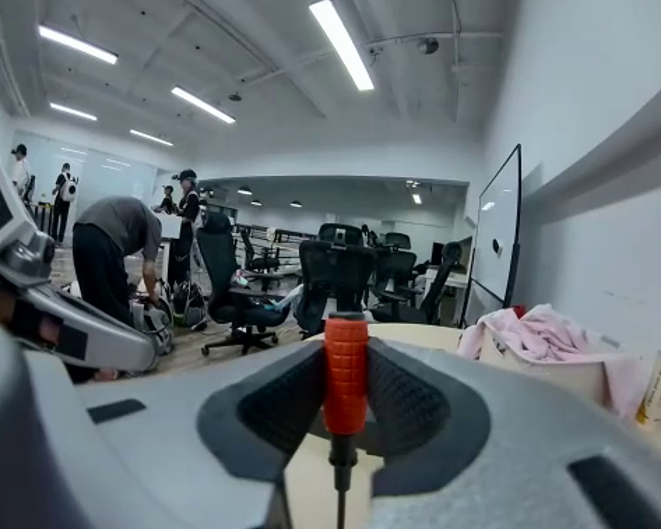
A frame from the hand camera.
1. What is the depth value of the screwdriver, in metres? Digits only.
0.10
